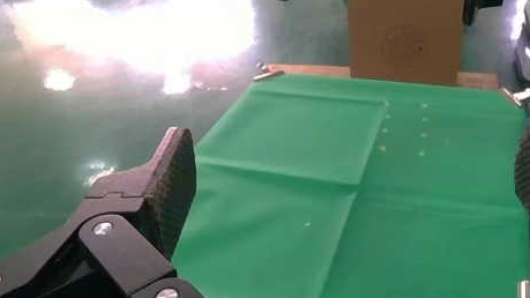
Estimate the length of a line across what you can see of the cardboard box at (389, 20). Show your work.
Physical span ≈ 36.2 cm
Edges: (348, 16), (462, 27)
Span in pixels = √((462 - 348)² + (27 - 16)²) = 115 px
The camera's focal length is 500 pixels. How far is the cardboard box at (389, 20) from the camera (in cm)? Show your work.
Depth = focal length · physical span / span in pixels = 500 · 36.2 / 115 = 157.4 cm
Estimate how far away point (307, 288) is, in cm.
66.4
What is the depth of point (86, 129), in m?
2.201
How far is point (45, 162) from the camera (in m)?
2.016
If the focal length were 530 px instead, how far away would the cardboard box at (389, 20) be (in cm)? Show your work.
Depth = focal length · physical span / span in pixels = 530 · 36.2 / 115 = 166.8 cm
